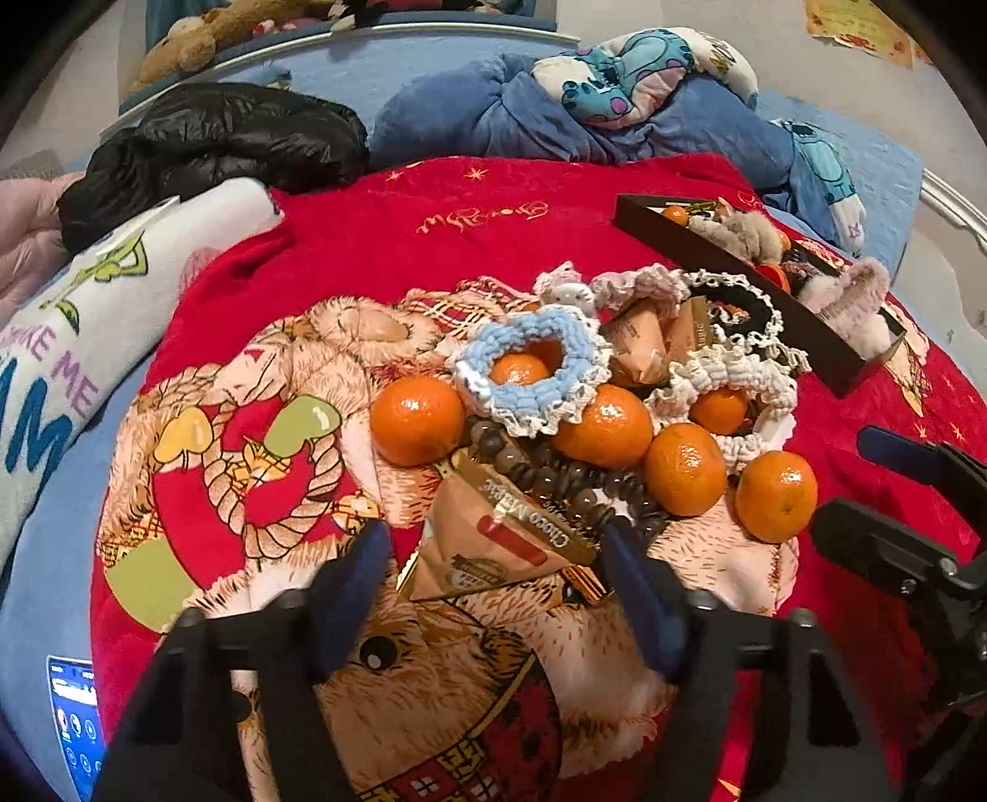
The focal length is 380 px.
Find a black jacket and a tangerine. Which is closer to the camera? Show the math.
Black jacket: pixel (303, 152), depth ≈ 41.6 cm
Tangerine: pixel (419, 416), depth ≈ 14.1 cm
Comparison: 14.1 < 41.6
Answer: tangerine
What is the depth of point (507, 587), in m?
0.120
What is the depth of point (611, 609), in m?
0.115
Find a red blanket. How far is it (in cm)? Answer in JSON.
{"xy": [437, 224], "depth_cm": 35.2}
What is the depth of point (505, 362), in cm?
16.1
